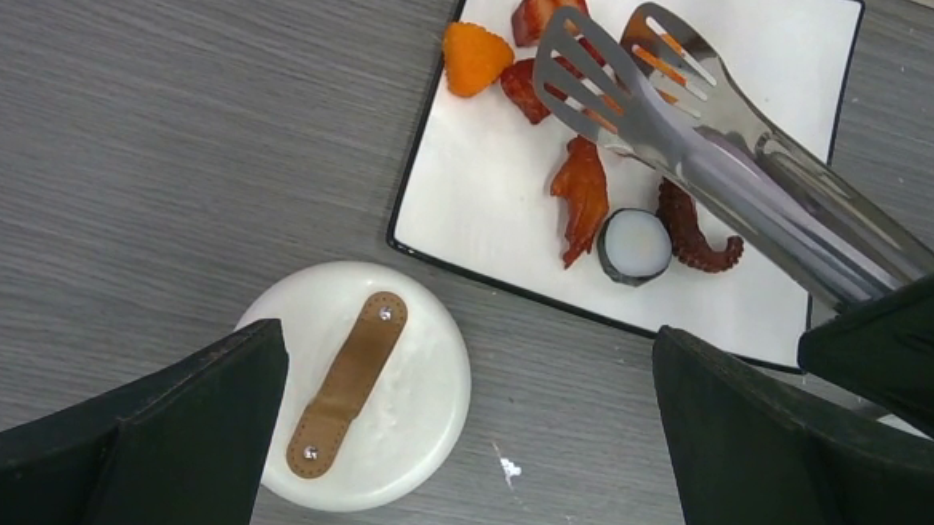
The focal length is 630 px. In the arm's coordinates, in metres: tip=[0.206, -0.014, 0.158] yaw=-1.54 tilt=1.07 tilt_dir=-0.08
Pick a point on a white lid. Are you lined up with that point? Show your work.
White lid: at (407, 429)
Spot straight below the gripper: (411, 354)
Offset right in the image ≈ -0.002 m
Offset up in the image ≈ -0.032 m
Image right, in the arm's axes = (cos(yaw), sin(yaw)) = (cos(-1.54), sin(-1.54)) = (0.031, -1.000)
Image up, in the arm's axes = (-sin(yaw), cos(yaw)) = (1.000, 0.031)
Move = offset right * image right + offset up * image up = -0.002 * (0.031, -1.000) + (-0.032) * (1.000, 0.031) = (-0.032, 0.001) m
Target = tip + move = (0.206, -0.014) + (-0.032, 0.001) = (0.174, -0.013) m
Distance to move = sqrt((-0.032)^2 + 0.001^2) = 0.032 m
Lined up (within 0.02 m)? 0.032 >= 0.02, so no
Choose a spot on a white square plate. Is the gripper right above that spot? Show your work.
White square plate: at (478, 213)
Spot straight below the gripper: (411, 354)
Offset right in the image ≈ 0.030 m
Offset up in the image ≈ 0.065 m
Image right, in the arm's axes = (cos(yaw), sin(yaw)) = (cos(-1.54), sin(-1.54)) = (0.031, -1.000)
Image up, in the arm's axes = (-sin(yaw), cos(yaw)) = (1.000, 0.031)
Move = offset right * image right + offset up * image up = 0.030 * (0.031, -1.000) + 0.065 * (1.000, 0.031) = (0.066, -0.028) m
Target = tip + move = (0.206, -0.014) + (0.066, -0.028) = (0.272, -0.042) m
Distance to move = sqrt(0.066^2 + (-0.028)^2) = 0.072 m
Lined up (within 0.02 m)? 0.072 >= 0.02, so no
